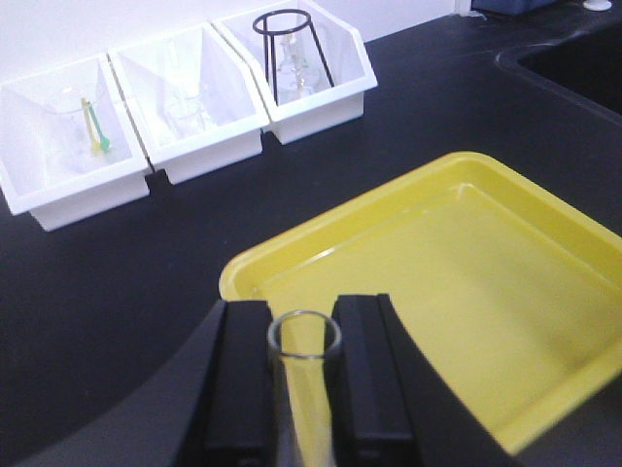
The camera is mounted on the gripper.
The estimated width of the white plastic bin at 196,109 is 15.2 centimeters.
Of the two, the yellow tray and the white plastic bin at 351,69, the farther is the white plastic bin.
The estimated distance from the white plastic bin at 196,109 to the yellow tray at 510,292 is 51.8 centimeters.
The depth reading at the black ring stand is 69.1 centimeters.
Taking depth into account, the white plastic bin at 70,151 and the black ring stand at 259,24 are 32.3 centimeters apart.
